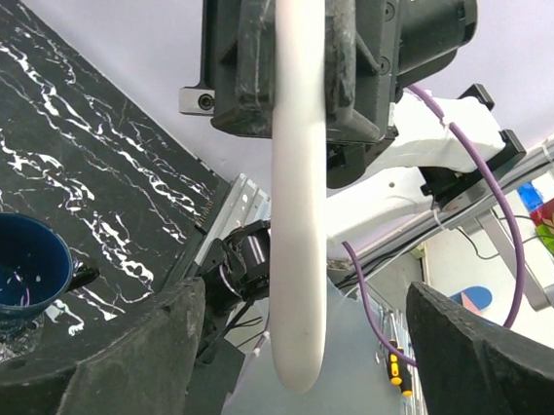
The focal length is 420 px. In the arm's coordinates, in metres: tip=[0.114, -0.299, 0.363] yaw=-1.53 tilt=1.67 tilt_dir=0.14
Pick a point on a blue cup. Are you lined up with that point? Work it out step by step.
Blue cup: at (6, 252)
Spot straight below the gripper: below the image
Error right in the image ≈ -0.077 m
Error up in the image ≈ 0.178 m
Image right, in the arm's axes = (cos(yaw), sin(yaw)) = (cos(-1.53), sin(-1.53)) = (0.041, -0.999)
Image up, in the arm's axes = (-sin(yaw), cos(yaw)) = (0.999, 0.041)
Move = error right * image right + error up * image up = -0.077 * (0.041, -0.999) + 0.178 * (0.999, 0.041) = (0.175, 0.084) m
New position = tip + move = (0.114, -0.299) + (0.175, 0.084) = (0.289, -0.215) m
Distance to move = sqrt(0.175^2 + 0.084^2) = 0.194 m
Lined up (within 0.02 m)? 0.194 >= 0.02, so no
